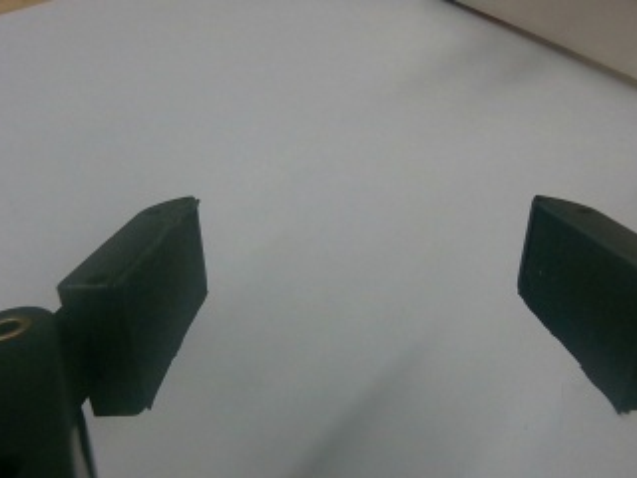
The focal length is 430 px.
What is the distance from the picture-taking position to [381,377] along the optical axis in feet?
0.52

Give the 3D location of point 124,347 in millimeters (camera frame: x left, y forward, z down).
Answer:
(32, 72, 18)

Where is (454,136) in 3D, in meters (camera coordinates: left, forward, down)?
(-0.079, 0.248, -0.060)

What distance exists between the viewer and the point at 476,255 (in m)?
0.20

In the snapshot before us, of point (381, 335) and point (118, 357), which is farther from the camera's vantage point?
point (381, 335)

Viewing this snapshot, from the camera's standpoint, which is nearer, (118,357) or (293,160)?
(118,357)

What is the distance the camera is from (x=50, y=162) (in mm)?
225

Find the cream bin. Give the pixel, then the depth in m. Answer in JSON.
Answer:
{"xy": [632, 34], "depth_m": 0.265}

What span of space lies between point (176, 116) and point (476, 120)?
6.98 inches

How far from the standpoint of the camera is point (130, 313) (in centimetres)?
7.2

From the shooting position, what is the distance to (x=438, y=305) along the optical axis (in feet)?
0.59

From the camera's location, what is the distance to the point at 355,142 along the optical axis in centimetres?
24.2

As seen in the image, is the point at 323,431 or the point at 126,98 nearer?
the point at 323,431

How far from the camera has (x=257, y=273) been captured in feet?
0.61

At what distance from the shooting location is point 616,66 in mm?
284

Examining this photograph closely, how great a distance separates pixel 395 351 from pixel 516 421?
49 millimetres

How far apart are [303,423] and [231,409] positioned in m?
0.03

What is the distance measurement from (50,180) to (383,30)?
0.24 meters
